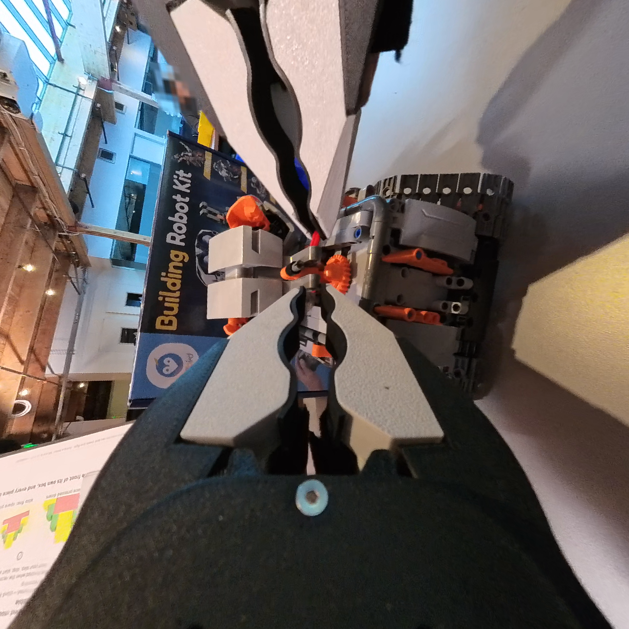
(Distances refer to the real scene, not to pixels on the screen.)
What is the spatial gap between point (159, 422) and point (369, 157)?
36.3cm

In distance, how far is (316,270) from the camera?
16.0 centimetres

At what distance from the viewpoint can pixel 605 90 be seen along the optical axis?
0.150 metres

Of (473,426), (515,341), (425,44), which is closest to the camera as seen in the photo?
(473,426)

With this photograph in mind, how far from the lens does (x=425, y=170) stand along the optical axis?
255mm

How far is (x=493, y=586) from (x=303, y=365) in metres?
0.290

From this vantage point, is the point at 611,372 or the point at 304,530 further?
the point at 611,372

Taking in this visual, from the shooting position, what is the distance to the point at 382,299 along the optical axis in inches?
5.89

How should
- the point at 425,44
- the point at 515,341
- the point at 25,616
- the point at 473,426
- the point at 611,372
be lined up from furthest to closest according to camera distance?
the point at 425,44, the point at 515,341, the point at 611,372, the point at 473,426, the point at 25,616

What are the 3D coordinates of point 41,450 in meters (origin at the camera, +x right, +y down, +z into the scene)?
(-0.323, 0.162, 0.312)

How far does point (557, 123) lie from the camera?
168 mm

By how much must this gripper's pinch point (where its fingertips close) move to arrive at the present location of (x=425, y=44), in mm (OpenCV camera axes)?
(113, -260, 118)

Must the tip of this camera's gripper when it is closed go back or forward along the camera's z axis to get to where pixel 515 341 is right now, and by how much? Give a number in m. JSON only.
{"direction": "forward", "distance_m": 0.024}

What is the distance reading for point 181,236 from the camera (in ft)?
0.956

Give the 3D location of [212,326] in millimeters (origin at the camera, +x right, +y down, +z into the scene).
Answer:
(-108, 13, 280)

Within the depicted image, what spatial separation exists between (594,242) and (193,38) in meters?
0.216

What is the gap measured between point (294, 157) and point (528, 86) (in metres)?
0.187

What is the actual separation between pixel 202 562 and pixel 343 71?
0.132m

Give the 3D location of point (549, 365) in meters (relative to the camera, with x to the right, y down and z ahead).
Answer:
(0.142, 0.031, 0.159)

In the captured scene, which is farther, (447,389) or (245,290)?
(245,290)

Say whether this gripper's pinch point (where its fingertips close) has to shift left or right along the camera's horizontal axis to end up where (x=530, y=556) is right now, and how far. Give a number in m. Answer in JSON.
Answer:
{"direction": "right", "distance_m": 0.037}

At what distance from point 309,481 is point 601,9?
28.9 cm

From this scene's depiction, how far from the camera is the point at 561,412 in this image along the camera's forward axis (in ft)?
0.500

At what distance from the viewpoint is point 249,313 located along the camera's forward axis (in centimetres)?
15.5

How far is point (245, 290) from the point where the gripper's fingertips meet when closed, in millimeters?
40

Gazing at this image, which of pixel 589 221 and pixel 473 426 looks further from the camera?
pixel 589 221

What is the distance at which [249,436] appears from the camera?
64mm
